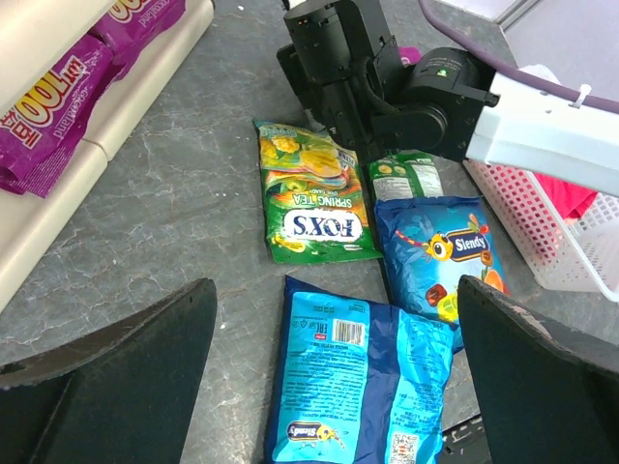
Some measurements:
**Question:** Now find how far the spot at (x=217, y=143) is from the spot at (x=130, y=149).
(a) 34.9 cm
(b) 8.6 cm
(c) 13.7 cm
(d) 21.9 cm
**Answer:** b

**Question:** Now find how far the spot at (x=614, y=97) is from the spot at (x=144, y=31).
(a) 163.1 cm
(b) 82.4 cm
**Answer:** b

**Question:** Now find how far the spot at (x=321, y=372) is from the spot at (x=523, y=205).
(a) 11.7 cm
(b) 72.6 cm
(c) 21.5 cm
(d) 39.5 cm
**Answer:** d

